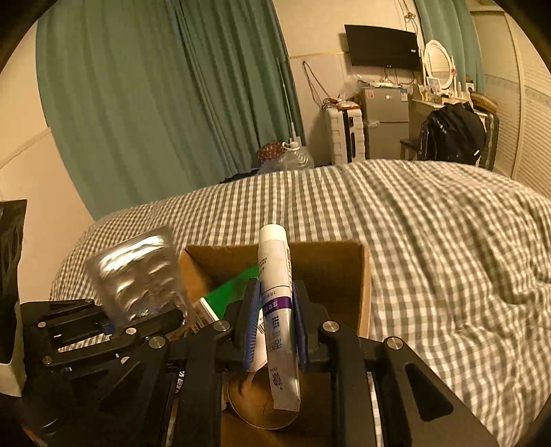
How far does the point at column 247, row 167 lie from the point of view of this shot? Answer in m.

~2.270 m.

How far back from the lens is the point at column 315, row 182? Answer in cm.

~44.3 cm.

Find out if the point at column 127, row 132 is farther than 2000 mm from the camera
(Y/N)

N.

